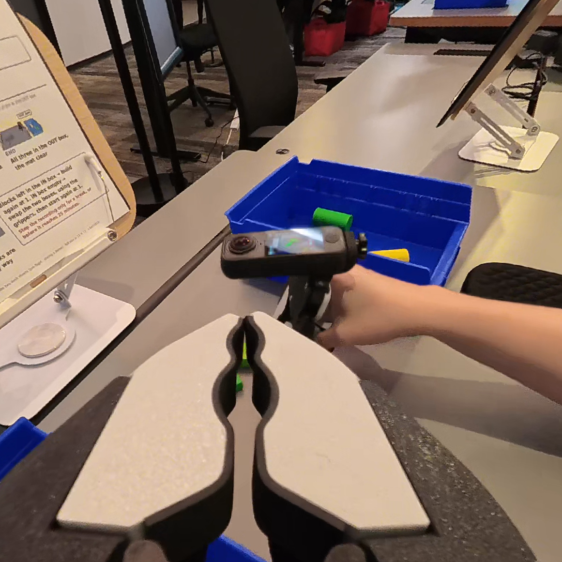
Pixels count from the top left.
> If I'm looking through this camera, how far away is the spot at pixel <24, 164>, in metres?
Roughly 0.396 m.
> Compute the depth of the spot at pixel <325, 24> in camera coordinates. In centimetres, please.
Roughly 444.9 cm.
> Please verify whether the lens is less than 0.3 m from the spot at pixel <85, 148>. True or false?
False.
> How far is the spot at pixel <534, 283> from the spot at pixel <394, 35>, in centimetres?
Roughly 534.6 cm.
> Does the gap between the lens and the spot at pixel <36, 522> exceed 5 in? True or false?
False.
